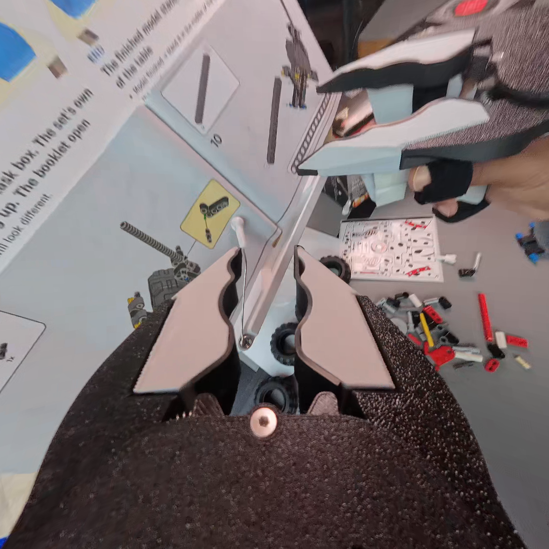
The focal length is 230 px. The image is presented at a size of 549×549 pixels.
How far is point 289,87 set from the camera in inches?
7.92

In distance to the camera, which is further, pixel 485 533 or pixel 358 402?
pixel 358 402

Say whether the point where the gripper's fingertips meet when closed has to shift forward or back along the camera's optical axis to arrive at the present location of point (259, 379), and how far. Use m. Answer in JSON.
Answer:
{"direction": "forward", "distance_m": 0.171}

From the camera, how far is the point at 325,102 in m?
0.233

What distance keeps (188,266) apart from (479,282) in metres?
0.341

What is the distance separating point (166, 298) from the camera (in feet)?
0.519

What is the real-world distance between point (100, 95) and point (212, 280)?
0.123 metres

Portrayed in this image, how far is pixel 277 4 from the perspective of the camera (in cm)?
19.3

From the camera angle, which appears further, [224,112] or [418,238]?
[418,238]

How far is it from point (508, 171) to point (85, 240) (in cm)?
25.8

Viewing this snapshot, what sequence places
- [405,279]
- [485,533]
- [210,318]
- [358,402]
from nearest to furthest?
[485,533], [358,402], [210,318], [405,279]

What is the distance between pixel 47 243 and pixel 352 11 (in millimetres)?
613

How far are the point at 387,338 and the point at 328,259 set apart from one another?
0.264 metres

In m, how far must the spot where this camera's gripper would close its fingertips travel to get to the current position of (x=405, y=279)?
0.244

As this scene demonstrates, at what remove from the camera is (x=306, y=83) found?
0.710 feet

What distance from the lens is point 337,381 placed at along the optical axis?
6.5 centimetres

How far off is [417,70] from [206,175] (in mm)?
160

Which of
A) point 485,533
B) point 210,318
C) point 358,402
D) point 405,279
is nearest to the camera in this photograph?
point 485,533

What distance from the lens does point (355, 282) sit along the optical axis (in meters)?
0.338

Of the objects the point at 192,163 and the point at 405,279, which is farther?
the point at 405,279

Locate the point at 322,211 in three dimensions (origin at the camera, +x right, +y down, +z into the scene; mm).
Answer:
(86, -112, 408)

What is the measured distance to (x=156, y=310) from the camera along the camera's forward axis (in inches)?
3.50

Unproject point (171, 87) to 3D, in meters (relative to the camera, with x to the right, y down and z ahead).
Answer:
(-0.063, -0.116, 0.142)

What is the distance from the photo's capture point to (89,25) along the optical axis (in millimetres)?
118

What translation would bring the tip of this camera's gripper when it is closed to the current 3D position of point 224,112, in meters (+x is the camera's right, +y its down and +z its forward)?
(-0.035, -0.099, 0.009)

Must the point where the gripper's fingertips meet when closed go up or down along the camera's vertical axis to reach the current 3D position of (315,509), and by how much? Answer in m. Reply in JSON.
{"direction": "down", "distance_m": 0.055}

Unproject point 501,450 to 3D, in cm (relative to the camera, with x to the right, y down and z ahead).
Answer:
(22.0, 17.1, 22.3)
